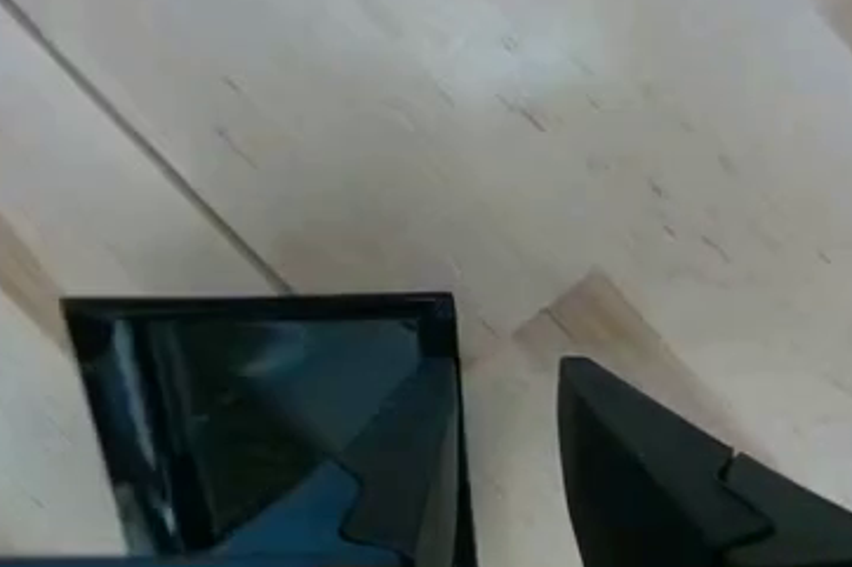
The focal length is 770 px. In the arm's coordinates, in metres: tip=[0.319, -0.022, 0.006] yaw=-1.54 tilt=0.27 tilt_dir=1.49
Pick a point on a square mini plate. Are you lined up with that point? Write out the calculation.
Square mini plate: at (267, 438)
Going straight down, the gripper lands at: (543, 354)
Offset right in the image ≈ -0.049 m
Offset up in the image ≈ -0.022 m
Image right, in the arm's axes = (cos(yaw), sin(yaw)) = (cos(-1.54), sin(-1.54)) = (0.031, -1.000)
Image up, in the arm's axes = (-sin(yaw), cos(yaw)) = (1.000, 0.031)
Move = offset right · image right + offset up · image up = -0.049 · (0.031, -1.000) + (-0.022) · (1.000, 0.031) = (-0.024, 0.048) m
Goal = tip + move = (0.319, -0.022) + (-0.024, 0.048) = (0.295, 0.026) m
Length of the move = √((-0.024)² + 0.048²) = 0.054 m
Lined up (within 0.02 m)? 0.054 ≥ 0.02, so no
